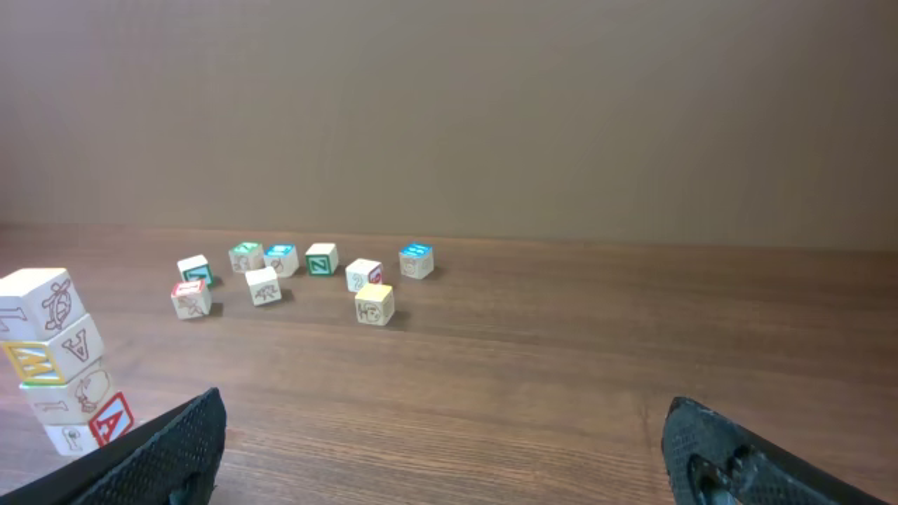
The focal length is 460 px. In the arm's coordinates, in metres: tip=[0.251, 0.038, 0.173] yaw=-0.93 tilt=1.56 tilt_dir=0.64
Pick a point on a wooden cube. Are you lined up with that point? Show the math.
Wooden cube: pixel (42, 307)
Where the gripper would land if lowered vertically: below the image
Error right in the image ≈ -0.225 m
Error up in the image ≈ 0.139 m
Image right, in the arm's axes = (cos(yaw), sin(yaw)) = (cos(-0.93), sin(-0.93)) = (0.598, -0.802)
Image up, in the arm's axes = (-sin(yaw), cos(yaw)) = (0.802, 0.598)
Move = error right × image right + error up × image up = -0.225 × (0.598, -0.802) + 0.139 × (0.802, 0.598) = (-0.023, 0.264) m
New position = tip + move = (0.251, 0.038) + (-0.023, 0.264) = (0.228, 0.302) m
Distance to move = √((-0.023)² + 0.264²) = 0.265 m
Lined up (within 0.02 m)? 0.265 ≥ 0.02, so no
